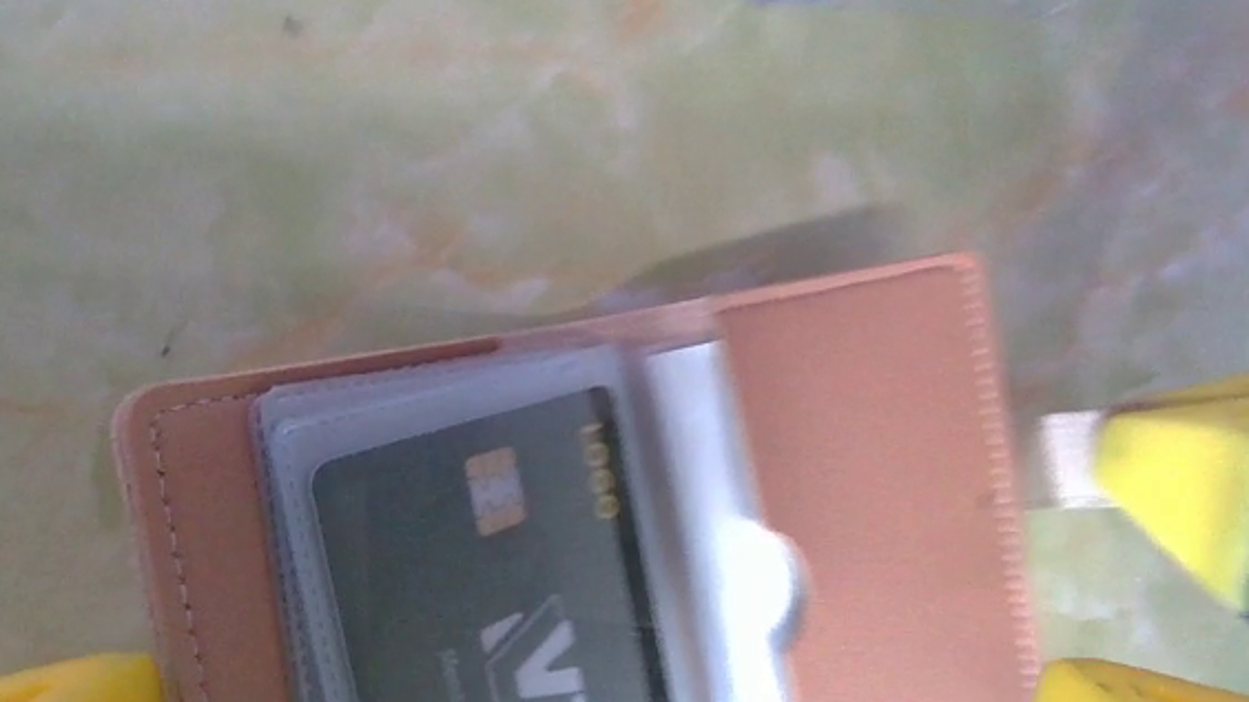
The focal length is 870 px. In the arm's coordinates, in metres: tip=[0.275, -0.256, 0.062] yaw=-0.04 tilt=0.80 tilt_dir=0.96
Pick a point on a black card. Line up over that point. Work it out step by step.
Black card: at (519, 685)
Going straight down, the gripper lands at: (509, 617)
Error right in the image ~ 0.002 m
Error up in the image ~ -0.009 m
Image right, in the arm's axes = (cos(yaw), sin(yaw)) = (cos(-0.04), sin(-0.04)) = (0.999, -0.040)
Image up, in the arm's axes = (-sin(yaw), cos(yaw)) = (0.040, 0.999)
Move = error right * image right + error up * image up = 0.002 * (0.999, -0.040) + (-0.009) * (0.040, 0.999) = (0.002, -0.009) m
New position = tip + move = (0.275, -0.256) + (0.002, -0.009) = (0.277, -0.265) m
Length of the move = sqrt(0.002**2 + (-0.009)**2) = 0.009 m
Lined up already (within 0.02 m)? 0.009 < 0.02, so yes
